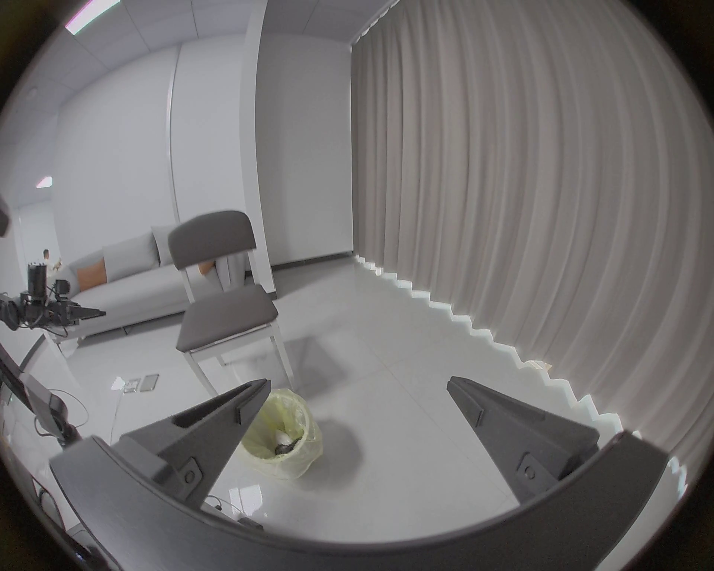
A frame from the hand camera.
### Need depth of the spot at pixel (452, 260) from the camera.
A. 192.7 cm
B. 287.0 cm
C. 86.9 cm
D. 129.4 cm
D.

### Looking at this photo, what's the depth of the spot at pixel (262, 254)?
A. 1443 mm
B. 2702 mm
A.

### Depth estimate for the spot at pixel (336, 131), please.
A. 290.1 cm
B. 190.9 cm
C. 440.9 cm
B.

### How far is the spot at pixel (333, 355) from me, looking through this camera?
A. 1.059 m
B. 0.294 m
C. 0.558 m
A.

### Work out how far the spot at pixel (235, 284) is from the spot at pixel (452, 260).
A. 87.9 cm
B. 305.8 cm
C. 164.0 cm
C.

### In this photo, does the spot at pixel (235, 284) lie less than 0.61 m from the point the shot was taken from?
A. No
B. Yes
A.

